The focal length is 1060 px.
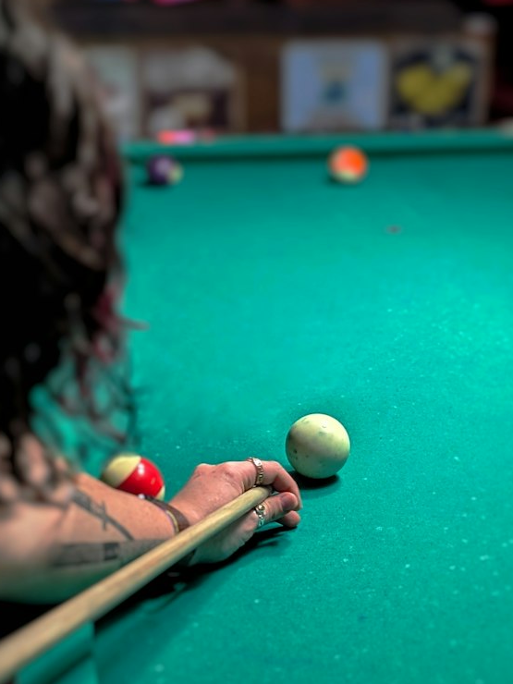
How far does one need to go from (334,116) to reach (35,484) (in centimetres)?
456

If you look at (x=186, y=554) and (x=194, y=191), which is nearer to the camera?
(x=186, y=554)

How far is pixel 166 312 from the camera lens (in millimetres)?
1962

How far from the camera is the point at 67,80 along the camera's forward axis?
87cm

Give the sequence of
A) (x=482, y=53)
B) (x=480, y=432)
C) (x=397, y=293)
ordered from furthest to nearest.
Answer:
(x=482, y=53), (x=397, y=293), (x=480, y=432)

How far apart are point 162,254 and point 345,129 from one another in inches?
59.3

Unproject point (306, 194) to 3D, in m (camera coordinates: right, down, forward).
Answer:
(0.13, -0.40, 2.86)

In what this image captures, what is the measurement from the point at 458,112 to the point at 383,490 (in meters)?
4.36

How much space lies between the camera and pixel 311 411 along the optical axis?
1.55 meters

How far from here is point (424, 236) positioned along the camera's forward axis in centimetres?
244

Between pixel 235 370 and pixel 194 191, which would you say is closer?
pixel 235 370

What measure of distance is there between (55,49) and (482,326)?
122 centimetres

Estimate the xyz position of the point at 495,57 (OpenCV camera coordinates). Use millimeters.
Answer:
(1977, -2351, 8817)

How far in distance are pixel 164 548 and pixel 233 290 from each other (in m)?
1.12

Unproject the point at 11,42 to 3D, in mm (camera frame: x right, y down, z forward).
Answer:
(-199, -244, 850)

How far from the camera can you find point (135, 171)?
9.92 ft

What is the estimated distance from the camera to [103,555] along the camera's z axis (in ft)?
3.49

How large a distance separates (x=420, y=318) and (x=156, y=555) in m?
1.03

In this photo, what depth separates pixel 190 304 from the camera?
6.62 ft

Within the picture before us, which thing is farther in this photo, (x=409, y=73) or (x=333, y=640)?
(x=409, y=73)

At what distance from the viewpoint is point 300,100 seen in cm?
533

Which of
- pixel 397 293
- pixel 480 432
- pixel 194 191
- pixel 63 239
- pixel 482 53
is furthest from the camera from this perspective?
pixel 482 53

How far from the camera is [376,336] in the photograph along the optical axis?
6.07 feet
